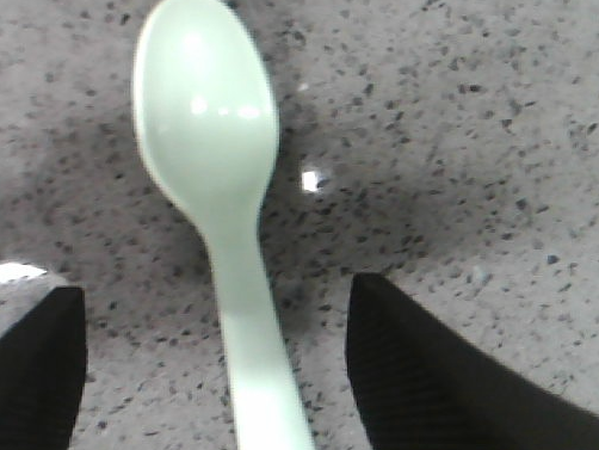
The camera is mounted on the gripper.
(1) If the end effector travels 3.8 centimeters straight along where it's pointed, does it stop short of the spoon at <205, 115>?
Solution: no
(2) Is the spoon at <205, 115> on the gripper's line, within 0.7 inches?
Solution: no
